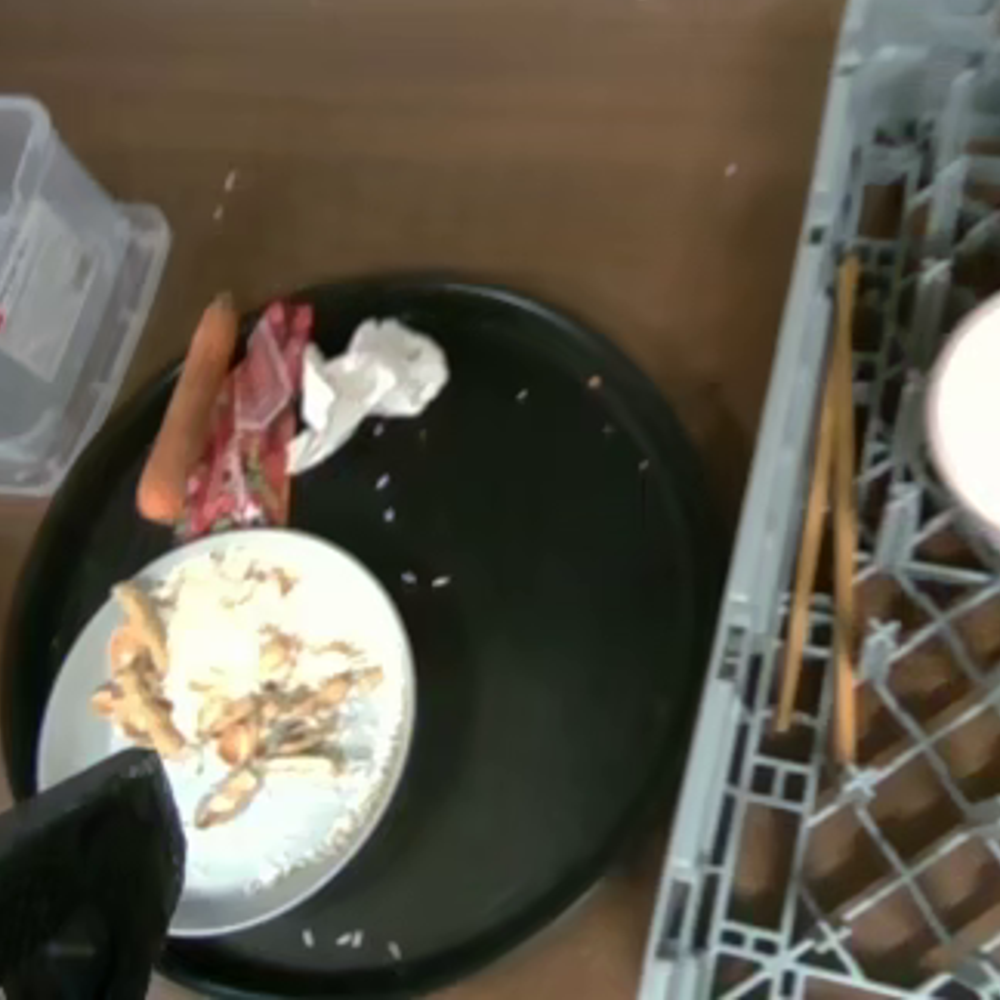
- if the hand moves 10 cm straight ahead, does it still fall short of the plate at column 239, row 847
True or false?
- True
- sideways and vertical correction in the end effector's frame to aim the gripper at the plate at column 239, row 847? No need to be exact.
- 19 cm left and 29 cm down.
